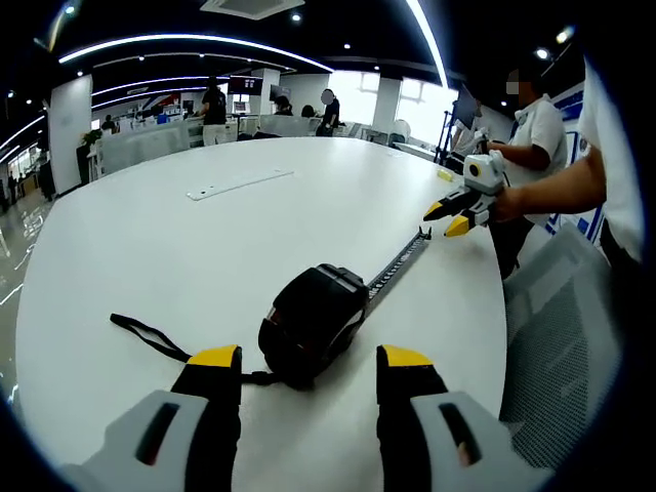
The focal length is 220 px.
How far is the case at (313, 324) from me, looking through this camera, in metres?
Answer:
0.115 m
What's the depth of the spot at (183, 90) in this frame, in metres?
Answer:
4.007 m
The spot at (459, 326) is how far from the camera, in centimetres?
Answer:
21.0 cm
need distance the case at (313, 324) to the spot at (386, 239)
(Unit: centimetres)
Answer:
26.9 cm
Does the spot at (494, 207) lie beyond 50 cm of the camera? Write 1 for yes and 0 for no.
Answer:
0
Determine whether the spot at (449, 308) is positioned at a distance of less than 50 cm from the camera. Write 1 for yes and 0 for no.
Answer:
1
